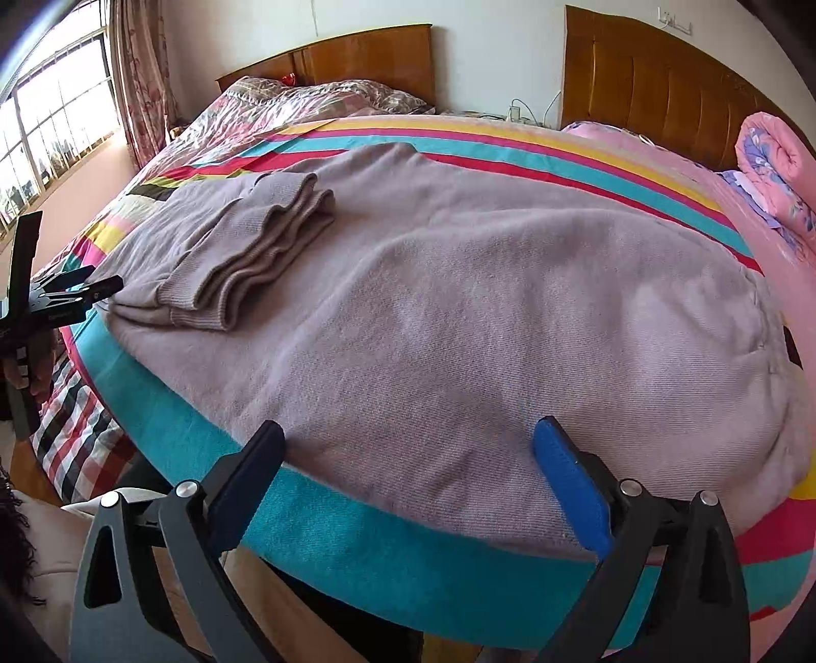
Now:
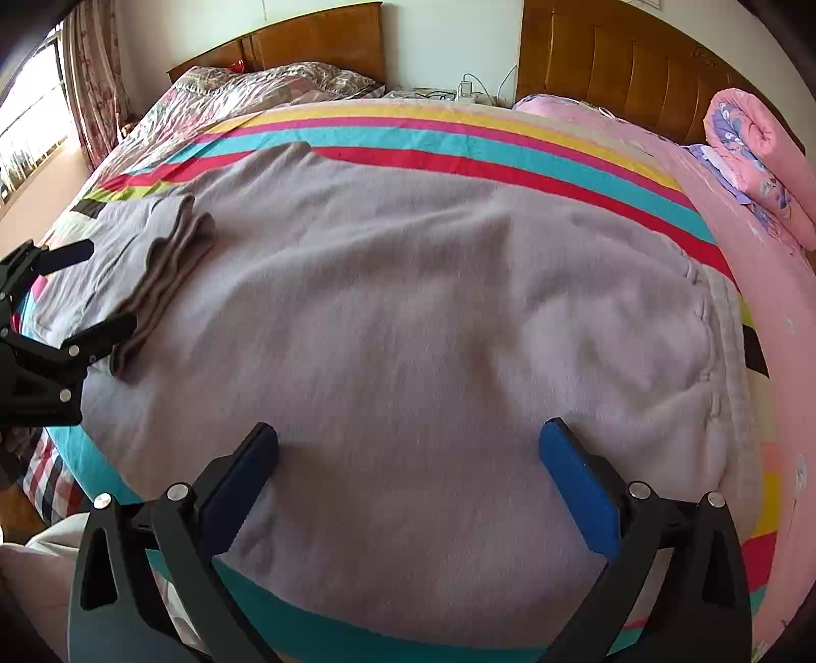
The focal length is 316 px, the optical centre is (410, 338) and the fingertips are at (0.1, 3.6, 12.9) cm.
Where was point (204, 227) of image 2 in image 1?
[326, 202]
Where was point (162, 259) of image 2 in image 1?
[280, 225]
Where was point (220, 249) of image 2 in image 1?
[344, 223]
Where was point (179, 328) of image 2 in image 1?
[311, 285]
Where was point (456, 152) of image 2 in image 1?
[542, 168]
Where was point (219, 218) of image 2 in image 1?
[338, 197]
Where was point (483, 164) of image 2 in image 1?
[567, 180]
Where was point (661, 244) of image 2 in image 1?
[719, 248]
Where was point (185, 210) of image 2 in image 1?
[308, 184]
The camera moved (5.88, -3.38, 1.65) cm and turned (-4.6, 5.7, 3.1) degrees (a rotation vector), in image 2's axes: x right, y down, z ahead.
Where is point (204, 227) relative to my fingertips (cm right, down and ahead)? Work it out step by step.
Same point in image 1: (326, 202)
Lens distortion: too large to triangulate
Depth ~ 18.2 cm
Right of the camera ~ -14.9 cm
Down from the camera ~ -8.0 cm
From the fingertips = (right, down, depth) - fingertips = (-14.9, -8.0, 18.2) - (0.1, 3.6, 12.9) = (-15.0, -11.6, 5.3) cm
Would closing now pinch that exact spot? no
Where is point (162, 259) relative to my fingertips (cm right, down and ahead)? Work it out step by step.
Same point in image 1: (280, 225)
Lens distortion: too large to triangulate
Depth ~ 16.4 cm
Right of the camera ~ -17.2 cm
Down from the camera ~ -5.5 cm
From the fingertips = (right, down, depth) - fingertips = (-17.2, -5.5, 16.4) - (0.1, 3.6, 12.9) = (-17.3, -9.1, 3.5) cm
Would closing now pinch that exact spot? no
